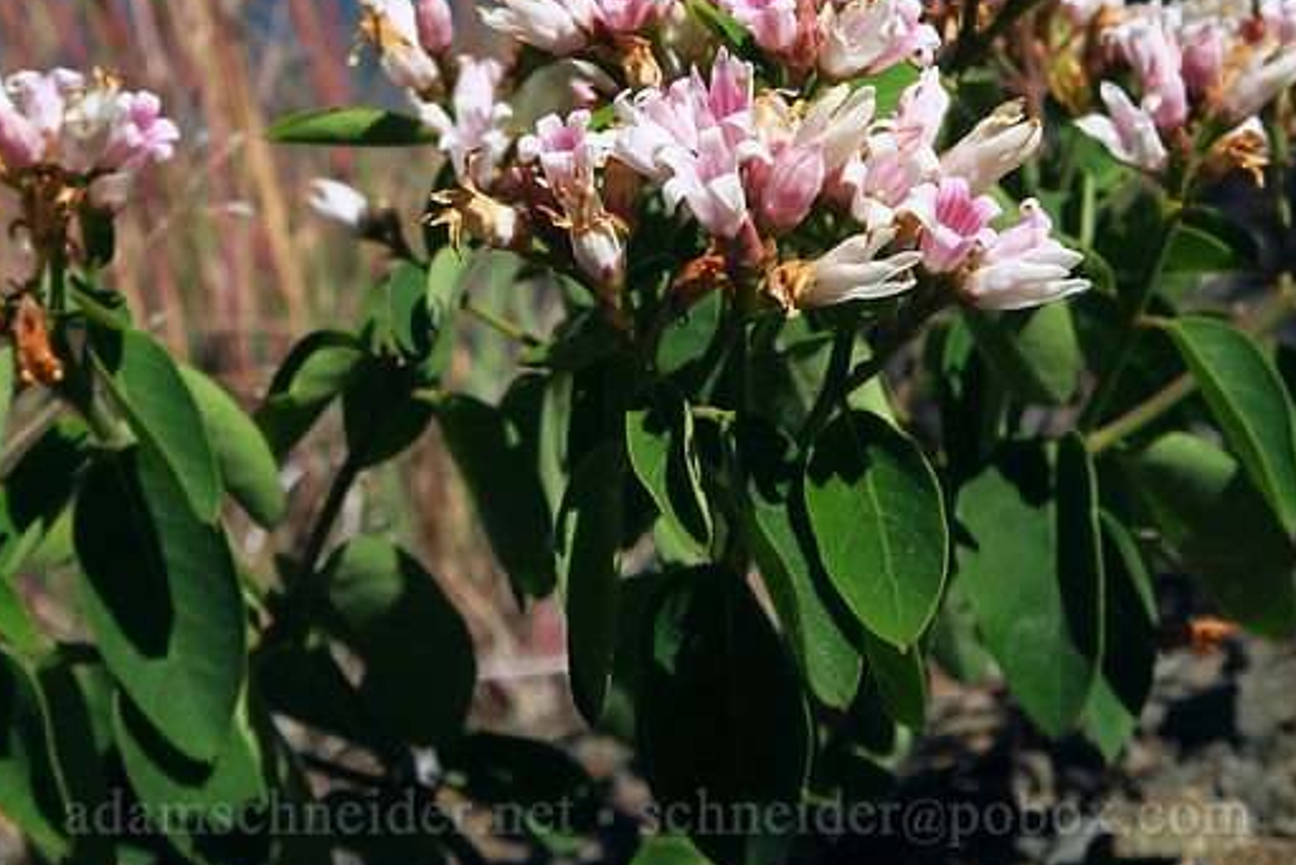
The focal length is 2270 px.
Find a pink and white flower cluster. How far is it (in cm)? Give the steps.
Location: (757, 97)
Endpoints: (323, 188), (1114, 6)
Apparent size = √((1114 − 323)² + (188 − 6)²) = 812 px
Actual size ≈ 8.1 cm
Distance from the camera = focal length × actual size / apparent size = 2270 × 8.1 / 812 = 22.6 cm
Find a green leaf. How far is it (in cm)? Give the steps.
Location: (161, 599)
Endpoints: (115, 452), (211, 759)
Apparent size = √((211 − 115)² + (759 − 452)²) = 322 px
Actual size ≈ 3.5 cm
Distance from the camera = focal length × actual size / apparent size = 2270 × 3.5 / 322 = 24.7 cm
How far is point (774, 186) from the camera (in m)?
0.213
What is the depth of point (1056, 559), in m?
0.255
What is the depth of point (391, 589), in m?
0.267
